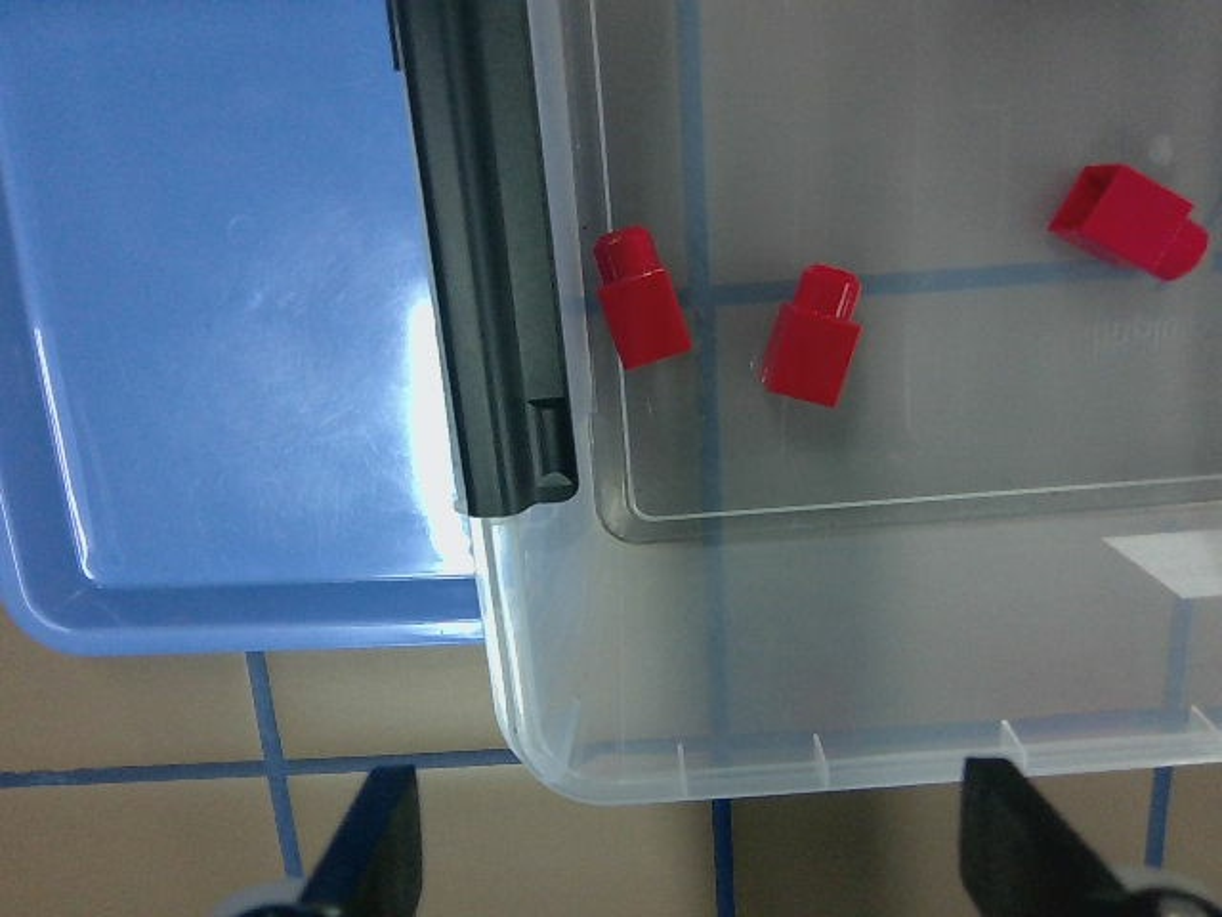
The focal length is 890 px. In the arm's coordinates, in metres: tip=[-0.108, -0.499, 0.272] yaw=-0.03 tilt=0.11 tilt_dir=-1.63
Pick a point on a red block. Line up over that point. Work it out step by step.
Red block: at (816, 335)
Spot straight below the gripper: (646, 458)
Error right in the image ≈ 0.071 m
Error up in the image ≈ 0.060 m
Image right, in the arm's axes = (cos(yaw), sin(yaw)) = (cos(-0.03), sin(-0.03)) = (1.000, -0.030)
Image up, in the arm's axes = (-sin(yaw), cos(yaw)) = (0.030, 1.000)
Move = error right × image right + error up × image up = 0.071 × (1.000, -0.030) + 0.060 × (0.030, 1.000) = (0.073, 0.058) m
New position = tip + move = (-0.108, -0.499) + (0.073, 0.058) = (-0.035, -0.441) m
Distance to move = √(0.073² + 0.058²) = 0.093 m
Lined up before moving (within 0.02 m)? 0.093 ≥ 0.02, so no
